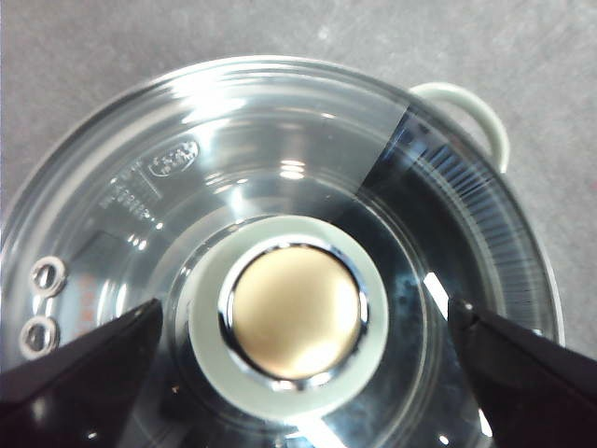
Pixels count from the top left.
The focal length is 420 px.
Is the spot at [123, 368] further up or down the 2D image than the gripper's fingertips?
down

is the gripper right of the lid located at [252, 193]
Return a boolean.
true

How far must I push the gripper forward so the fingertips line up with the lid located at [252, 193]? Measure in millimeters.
126 mm

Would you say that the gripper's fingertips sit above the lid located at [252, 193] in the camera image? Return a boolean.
false

